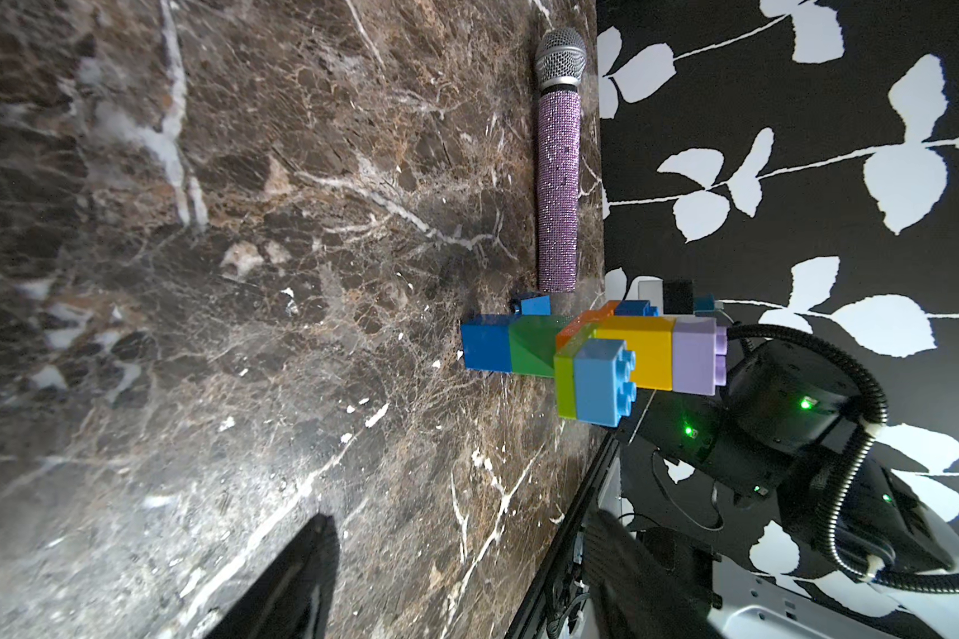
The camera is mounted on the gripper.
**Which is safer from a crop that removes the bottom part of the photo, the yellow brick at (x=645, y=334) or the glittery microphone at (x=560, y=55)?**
The glittery microphone

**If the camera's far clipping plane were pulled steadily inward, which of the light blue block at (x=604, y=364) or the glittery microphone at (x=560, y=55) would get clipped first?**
The glittery microphone

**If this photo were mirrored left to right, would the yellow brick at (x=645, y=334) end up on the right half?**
No

